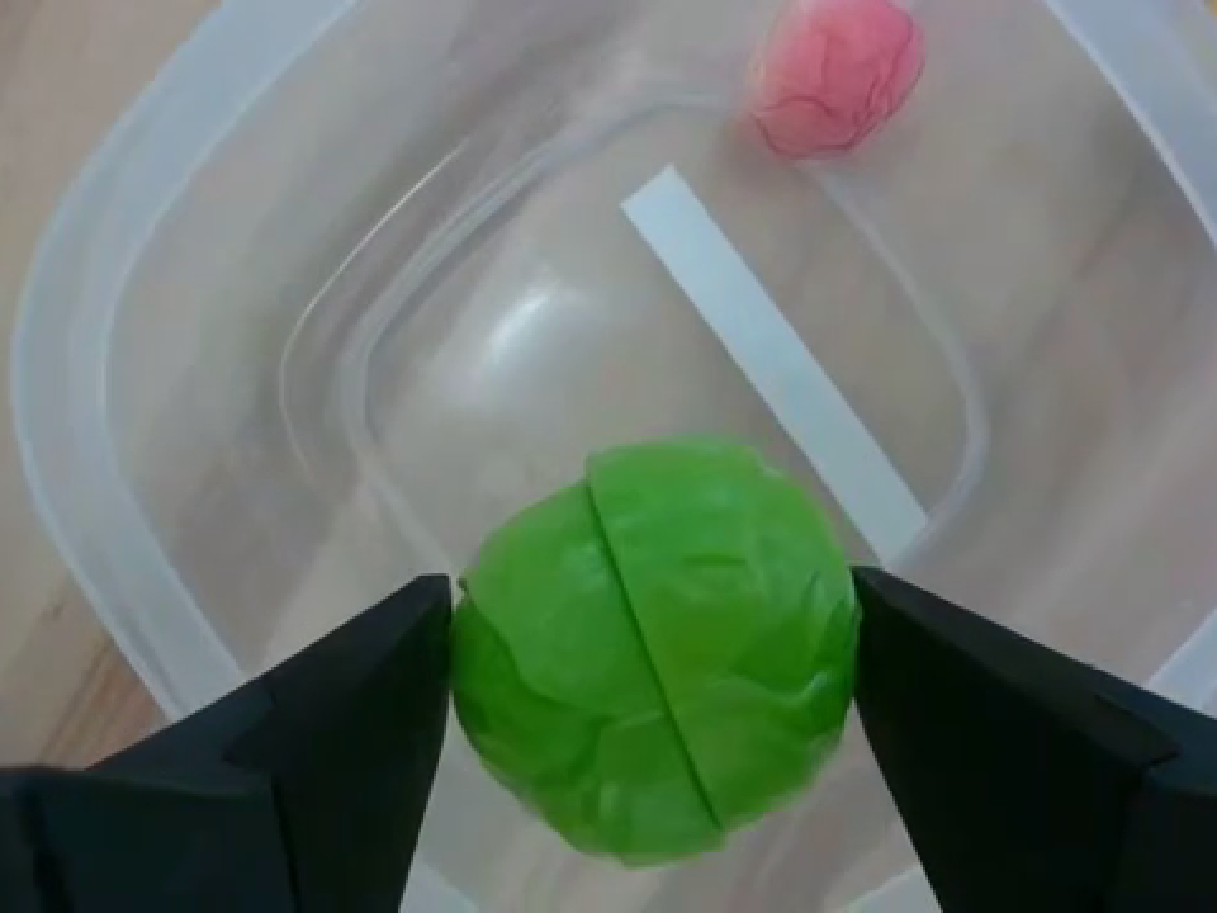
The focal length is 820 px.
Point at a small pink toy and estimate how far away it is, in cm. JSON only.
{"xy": [840, 72], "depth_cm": 13.2}
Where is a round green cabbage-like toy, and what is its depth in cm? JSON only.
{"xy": [652, 645], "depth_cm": 8.3}
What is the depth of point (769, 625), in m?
0.09
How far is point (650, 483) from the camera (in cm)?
9.2
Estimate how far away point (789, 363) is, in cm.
15.6
